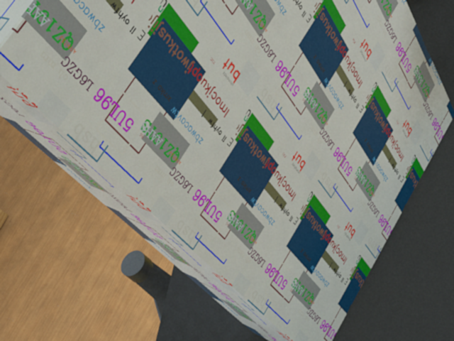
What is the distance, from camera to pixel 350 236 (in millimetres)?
462

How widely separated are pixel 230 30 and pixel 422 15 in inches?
11.60

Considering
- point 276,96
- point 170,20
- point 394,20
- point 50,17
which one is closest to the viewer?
point 50,17

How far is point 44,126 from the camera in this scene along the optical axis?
11.83 inches

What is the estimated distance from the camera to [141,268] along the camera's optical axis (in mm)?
795

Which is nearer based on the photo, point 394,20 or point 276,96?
point 276,96

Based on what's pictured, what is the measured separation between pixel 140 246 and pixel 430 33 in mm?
1695

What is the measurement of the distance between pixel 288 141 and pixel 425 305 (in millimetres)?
147

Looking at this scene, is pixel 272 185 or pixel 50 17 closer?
pixel 50 17

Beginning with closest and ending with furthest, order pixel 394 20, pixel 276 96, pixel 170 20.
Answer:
pixel 170 20 < pixel 276 96 < pixel 394 20

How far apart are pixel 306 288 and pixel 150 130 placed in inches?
6.51

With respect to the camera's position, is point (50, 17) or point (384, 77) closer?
point (50, 17)

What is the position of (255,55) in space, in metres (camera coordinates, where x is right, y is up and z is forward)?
(0.013, 0.054, 0.360)

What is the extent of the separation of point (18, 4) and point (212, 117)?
10.8 centimetres

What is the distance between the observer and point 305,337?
45.3 centimetres

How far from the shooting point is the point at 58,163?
356 millimetres

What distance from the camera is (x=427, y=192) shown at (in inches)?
19.78

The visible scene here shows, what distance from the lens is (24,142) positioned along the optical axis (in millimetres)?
2756

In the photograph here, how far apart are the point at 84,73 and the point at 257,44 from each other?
0.326 ft

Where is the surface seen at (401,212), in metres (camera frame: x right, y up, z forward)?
(0.116, -0.028, 0.504)

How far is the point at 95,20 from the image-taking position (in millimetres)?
289

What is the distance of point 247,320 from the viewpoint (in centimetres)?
47.2

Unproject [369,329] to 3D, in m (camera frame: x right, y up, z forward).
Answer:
(0.088, -0.098, 0.469)
